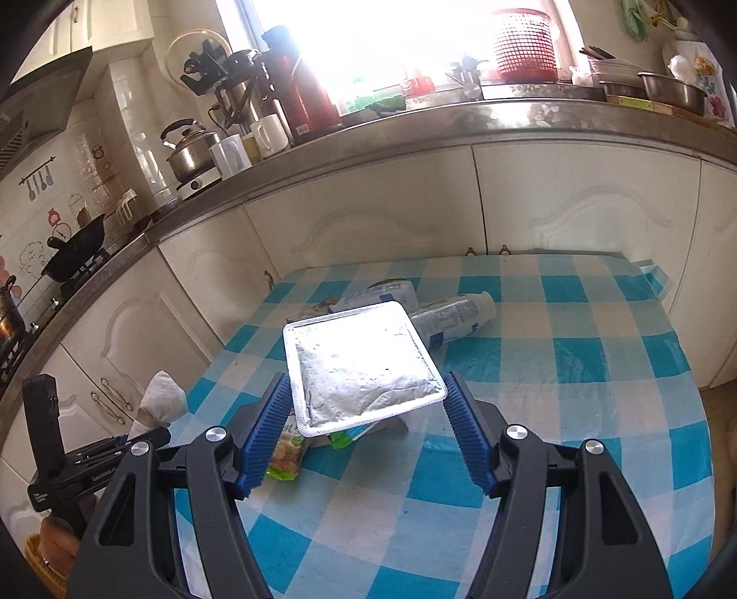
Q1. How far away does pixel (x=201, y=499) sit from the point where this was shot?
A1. I'd say 0.044 m.

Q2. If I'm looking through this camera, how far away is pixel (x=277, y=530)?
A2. That's 0.166 m.

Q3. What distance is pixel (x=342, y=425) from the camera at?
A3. The depth is 0.103 m.

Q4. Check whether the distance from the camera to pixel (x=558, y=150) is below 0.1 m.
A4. no

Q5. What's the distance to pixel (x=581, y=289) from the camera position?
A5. Its depth is about 0.277 m.

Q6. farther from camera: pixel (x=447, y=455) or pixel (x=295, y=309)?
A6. Pixel (x=295, y=309) is the farther one.

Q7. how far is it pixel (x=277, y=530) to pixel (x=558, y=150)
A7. About 0.501 m apart.

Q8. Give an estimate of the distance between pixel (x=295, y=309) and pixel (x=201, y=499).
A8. ~0.385 m

